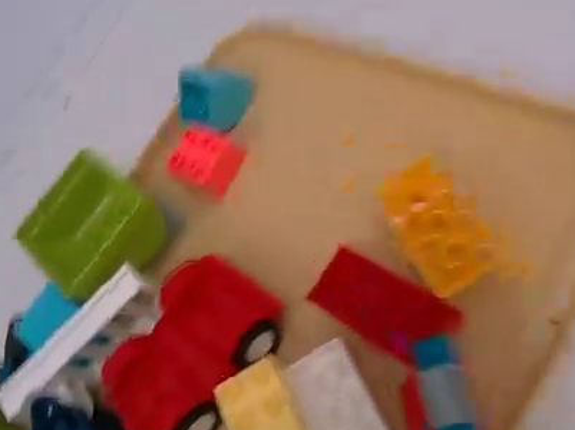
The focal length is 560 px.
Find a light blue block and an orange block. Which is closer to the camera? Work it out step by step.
Light blue block: pixel (215, 98), depth ≈ 32.6 cm
Orange block: pixel (438, 230), depth ≈ 24.8 cm
Compare the depths: 24.8 < 32.6
Closer: orange block
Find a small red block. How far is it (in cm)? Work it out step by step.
Pixel: (210, 159)
Edges: (178, 144), (235, 173)
Size in the image = √((235 − 178)² + (173 − 144)²) = 64 px
True size ≈ 3.7 cm
Depth = focal length × true size ÷ size in the image = 560 × 3.7 ÷ 64 = 32.4 cm
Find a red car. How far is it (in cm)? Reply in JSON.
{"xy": [191, 349], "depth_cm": 27.4}
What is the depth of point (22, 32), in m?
0.460
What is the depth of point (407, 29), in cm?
31.8
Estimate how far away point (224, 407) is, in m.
0.258
